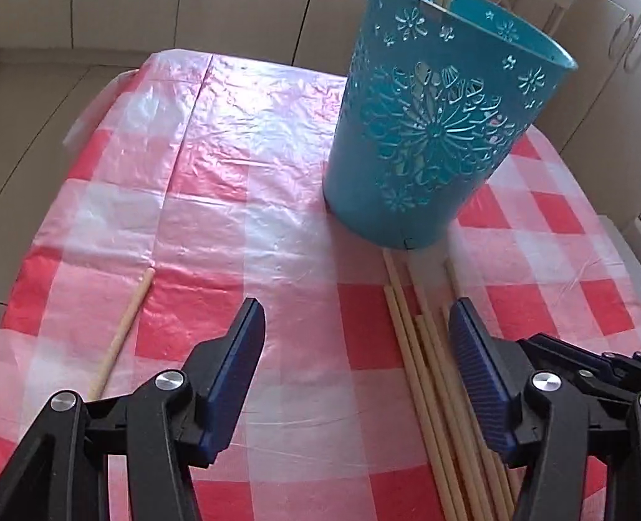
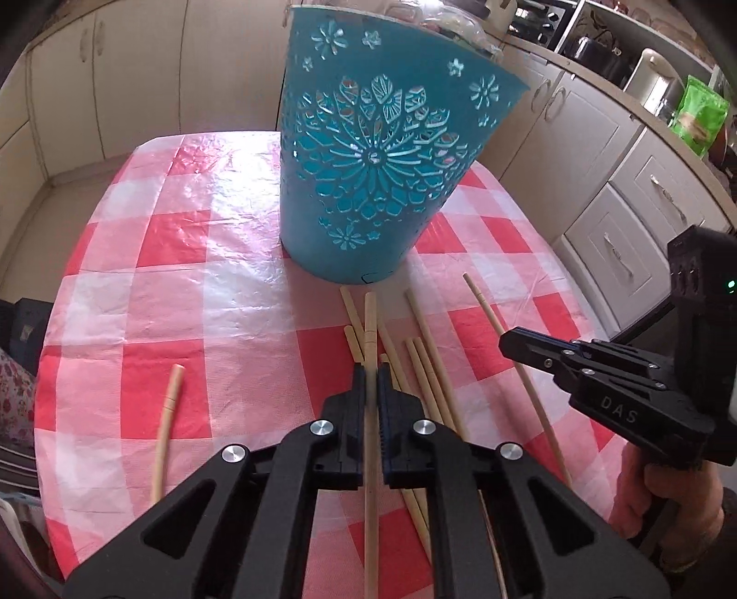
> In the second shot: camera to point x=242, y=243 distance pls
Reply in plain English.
The distance between the lens and point x=242, y=243 is 18.5 cm.
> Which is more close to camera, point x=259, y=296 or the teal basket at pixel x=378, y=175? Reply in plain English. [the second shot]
Comparing point x=259, y=296 with the teal basket at pixel x=378, y=175, the nearer to the camera is the teal basket at pixel x=378, y=175.
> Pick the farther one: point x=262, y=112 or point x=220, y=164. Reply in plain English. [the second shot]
Measured from the camera, the farther of point x=262, y=112 and point x=220, y=164 is point x=262, y=112.
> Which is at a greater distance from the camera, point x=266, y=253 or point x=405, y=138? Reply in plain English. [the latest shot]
Of point x=266, y=253 and point x=405, y=138, the one sitting further away is point x=266, y=253.
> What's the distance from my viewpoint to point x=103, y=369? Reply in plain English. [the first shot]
From the lens, point x=103, y=369 is about 15.9 cm away.
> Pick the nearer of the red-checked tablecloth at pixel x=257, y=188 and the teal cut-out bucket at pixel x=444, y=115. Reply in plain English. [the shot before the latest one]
Looking at the red-checked tablecloth at pixel x=257, y=188 and the teal cut-out bucket at pixel x=444, y=115, the camera sits closer to the teal cut-out bucket.
